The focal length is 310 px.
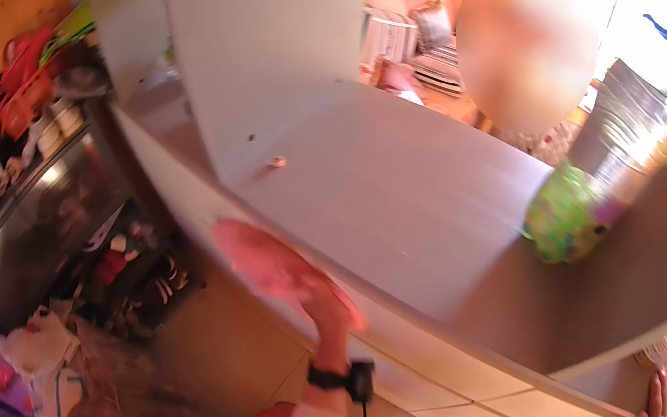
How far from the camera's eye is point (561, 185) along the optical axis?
0.253 m

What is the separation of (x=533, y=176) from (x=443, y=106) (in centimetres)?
144.6

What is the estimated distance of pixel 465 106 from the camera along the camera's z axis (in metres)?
1.753

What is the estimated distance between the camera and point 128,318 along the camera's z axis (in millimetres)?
1169

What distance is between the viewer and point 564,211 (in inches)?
9.92

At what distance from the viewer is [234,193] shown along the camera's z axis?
1.349 feet

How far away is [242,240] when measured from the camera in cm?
41.2

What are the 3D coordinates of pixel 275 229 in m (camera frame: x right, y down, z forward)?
(-0.075, 0.027, 0.391)

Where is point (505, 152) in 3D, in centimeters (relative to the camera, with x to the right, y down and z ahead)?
(29.8, -10.1, 46.7)

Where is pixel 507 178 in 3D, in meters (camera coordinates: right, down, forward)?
(0.273, -0.049, 0.427)

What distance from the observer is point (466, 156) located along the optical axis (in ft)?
1.488

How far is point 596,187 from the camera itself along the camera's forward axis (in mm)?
205

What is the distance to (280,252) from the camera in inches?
15.62
